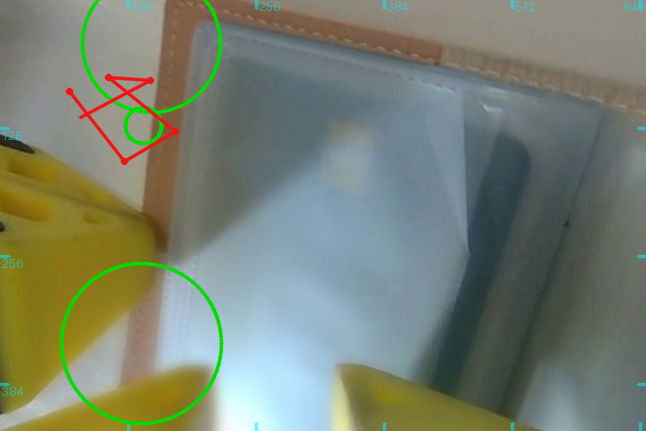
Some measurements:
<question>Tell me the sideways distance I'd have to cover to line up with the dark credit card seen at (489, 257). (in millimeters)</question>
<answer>32 to the right</answer>
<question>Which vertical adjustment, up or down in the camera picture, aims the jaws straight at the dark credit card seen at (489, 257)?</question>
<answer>up</answer>
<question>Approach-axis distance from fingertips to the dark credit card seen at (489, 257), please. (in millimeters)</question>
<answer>6</answer>
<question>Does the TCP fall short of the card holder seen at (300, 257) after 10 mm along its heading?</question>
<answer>yes</answer>
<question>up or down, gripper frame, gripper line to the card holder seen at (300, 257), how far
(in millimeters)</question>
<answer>10 up</answer>
